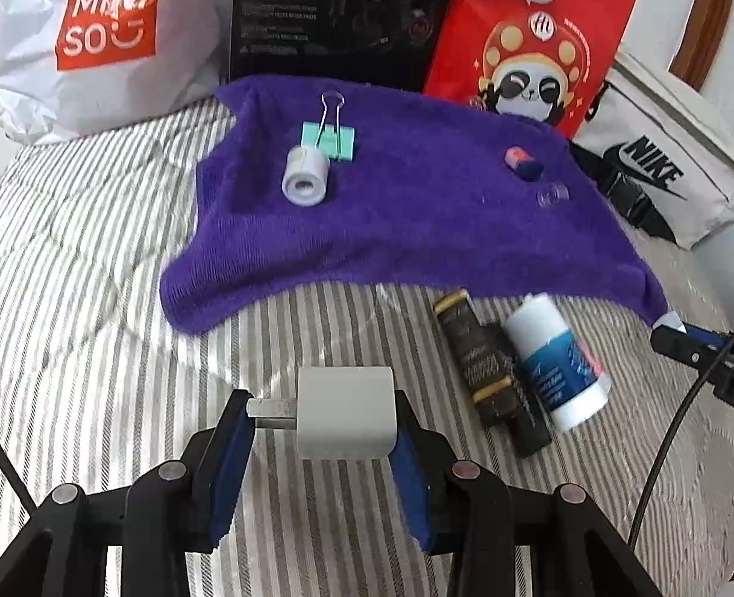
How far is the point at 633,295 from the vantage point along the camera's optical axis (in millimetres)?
263

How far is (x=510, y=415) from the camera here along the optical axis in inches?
6.93

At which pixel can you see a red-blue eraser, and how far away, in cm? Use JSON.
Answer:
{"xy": [522, 161], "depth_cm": 32.8}

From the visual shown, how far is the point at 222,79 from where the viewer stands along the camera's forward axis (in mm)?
312

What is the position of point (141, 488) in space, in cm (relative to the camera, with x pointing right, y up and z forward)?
(-4.7, -4.1, 6.0)

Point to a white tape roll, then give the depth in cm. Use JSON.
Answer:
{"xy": [304, 176], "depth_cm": 22.0}

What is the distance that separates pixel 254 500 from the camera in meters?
0.14

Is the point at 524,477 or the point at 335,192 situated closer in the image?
the point at 524,477

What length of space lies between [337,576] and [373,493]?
0.136ft

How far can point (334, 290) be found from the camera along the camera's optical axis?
0.21 meters

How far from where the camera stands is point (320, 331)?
19.2 centimetres

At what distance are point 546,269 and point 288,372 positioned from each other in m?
0.18

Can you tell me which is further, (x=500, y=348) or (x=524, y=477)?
(x=500, y=348)

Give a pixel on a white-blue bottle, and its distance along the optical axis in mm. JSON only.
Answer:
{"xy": [558, 363], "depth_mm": 181}

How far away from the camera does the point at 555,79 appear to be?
34.1 cm

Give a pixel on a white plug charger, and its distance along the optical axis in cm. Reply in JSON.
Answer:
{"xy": [346, 413], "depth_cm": 9.8}

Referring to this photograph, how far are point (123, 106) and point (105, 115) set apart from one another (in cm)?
2.0

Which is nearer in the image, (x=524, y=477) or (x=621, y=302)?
(x=524, y=477)

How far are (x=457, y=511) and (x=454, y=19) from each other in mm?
399

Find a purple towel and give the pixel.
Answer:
[401, 224]

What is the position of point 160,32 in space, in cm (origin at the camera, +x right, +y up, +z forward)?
(-14.9, 20.8, 19.6)

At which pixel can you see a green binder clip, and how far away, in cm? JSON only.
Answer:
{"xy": [329, 137], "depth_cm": 26.9}

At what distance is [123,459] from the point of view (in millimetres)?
127
